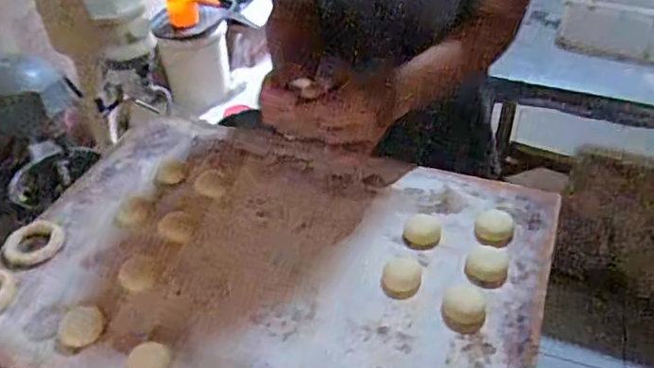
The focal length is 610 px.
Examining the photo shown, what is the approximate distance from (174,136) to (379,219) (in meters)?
0.36

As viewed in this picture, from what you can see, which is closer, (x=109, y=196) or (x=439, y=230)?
(x=439, y=230)

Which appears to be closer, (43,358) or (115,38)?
(43,358)

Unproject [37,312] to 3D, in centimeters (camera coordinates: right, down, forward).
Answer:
(-31.7, 14.0, 67.7)

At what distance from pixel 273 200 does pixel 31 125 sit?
142.7 centimetres

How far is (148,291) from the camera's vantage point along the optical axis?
683 millimetres

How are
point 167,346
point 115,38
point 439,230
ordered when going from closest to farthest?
1. point 167,346
2. point 439,230
3. point 115,38

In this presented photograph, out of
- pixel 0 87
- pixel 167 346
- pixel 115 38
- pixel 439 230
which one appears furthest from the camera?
pixel 115 38

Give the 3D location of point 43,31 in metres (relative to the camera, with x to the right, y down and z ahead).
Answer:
(-1.044, -0.561, 2.228)

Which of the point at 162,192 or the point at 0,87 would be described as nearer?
the point at 162,192

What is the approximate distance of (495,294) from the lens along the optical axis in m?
0.65

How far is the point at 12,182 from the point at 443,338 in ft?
5.82

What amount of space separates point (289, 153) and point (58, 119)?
4.375ft

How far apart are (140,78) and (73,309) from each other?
1812 mm

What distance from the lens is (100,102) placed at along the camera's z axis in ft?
7.84

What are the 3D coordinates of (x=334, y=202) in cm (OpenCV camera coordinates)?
(0.9, 2.3, 75.7)

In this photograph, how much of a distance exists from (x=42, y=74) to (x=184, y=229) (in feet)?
4.40

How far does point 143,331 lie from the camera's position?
642 millimetres

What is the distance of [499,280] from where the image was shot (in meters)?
0.66

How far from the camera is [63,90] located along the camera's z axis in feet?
6.08

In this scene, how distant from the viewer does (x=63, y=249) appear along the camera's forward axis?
0.75 meters

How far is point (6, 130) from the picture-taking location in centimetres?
188.2

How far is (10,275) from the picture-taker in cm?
72.3
